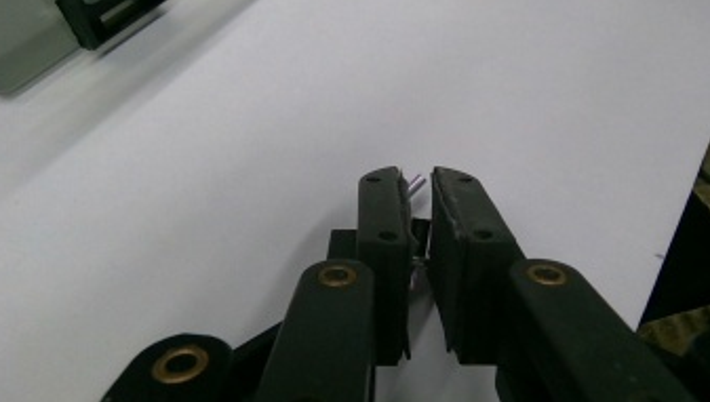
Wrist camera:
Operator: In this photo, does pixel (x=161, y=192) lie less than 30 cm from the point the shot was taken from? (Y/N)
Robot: Y
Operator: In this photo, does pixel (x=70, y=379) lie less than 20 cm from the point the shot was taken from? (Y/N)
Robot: Y
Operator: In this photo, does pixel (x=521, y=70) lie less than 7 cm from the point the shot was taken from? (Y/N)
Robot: N
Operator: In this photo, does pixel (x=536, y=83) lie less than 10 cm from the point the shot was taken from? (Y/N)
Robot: N
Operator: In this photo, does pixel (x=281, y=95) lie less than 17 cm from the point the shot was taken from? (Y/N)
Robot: Y
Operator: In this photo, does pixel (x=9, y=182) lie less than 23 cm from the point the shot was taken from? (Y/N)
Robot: Y
